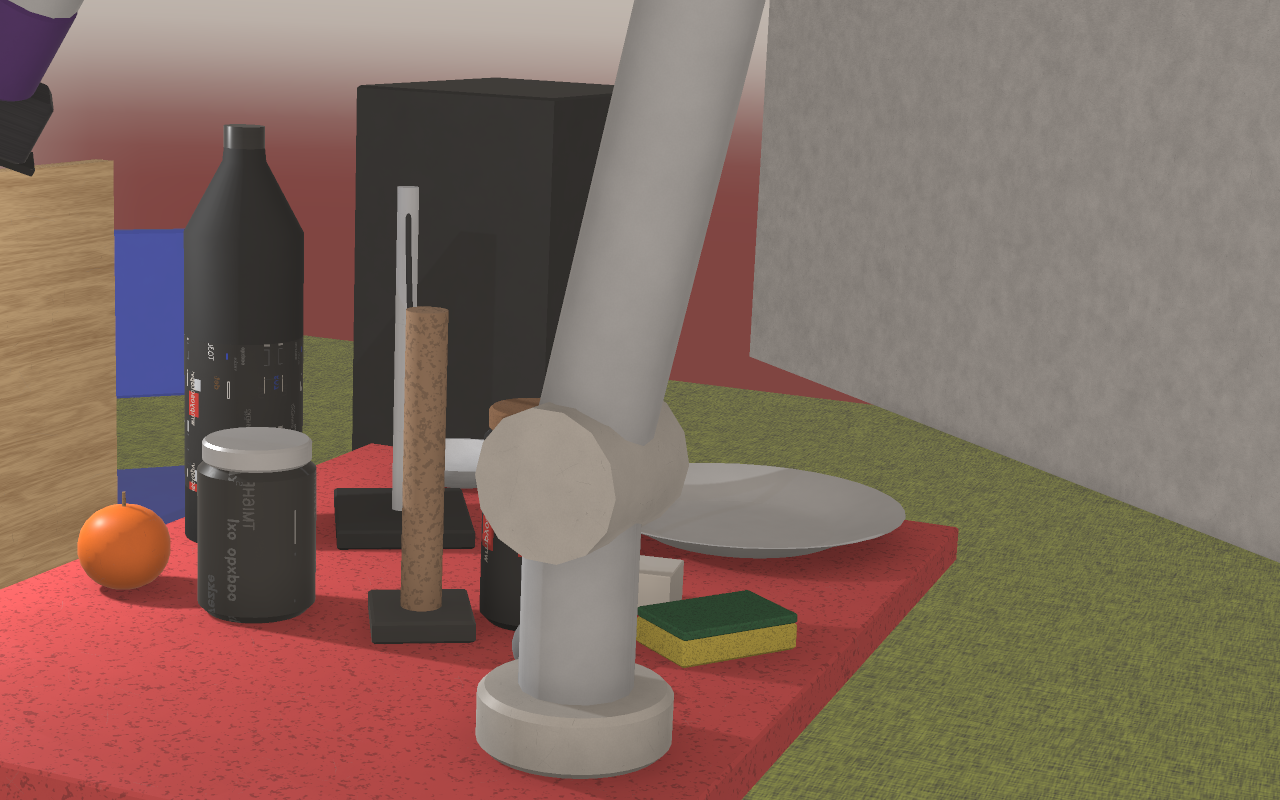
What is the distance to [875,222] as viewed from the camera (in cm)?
607.6

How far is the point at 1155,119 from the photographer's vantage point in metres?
4.879

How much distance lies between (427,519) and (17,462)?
67.5 cm

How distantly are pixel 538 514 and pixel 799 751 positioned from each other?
2345mm

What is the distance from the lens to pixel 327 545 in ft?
4.808

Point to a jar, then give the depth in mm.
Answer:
(256,524), 1263 mm

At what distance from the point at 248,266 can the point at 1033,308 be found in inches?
165.40

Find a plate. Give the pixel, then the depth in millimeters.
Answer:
(771, 512), 1600 millimeters

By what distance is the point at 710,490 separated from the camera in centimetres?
164.3

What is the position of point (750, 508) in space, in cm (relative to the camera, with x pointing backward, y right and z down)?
(-160.9, 9.2, 9.0)

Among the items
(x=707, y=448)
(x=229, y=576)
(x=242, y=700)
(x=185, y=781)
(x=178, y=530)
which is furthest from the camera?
(x=707, y=448)

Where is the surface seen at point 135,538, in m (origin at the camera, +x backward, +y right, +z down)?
(-1.315, -0.343, 0.094)

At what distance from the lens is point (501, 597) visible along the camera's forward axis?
4.211ft

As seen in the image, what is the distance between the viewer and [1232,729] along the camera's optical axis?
3.487 metres

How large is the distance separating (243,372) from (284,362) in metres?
0.032

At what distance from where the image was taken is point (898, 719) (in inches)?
136.32

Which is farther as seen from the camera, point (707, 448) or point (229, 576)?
point (707, 448)

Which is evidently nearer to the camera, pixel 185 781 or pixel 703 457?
pixel 185 781

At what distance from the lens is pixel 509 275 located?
2909 mm
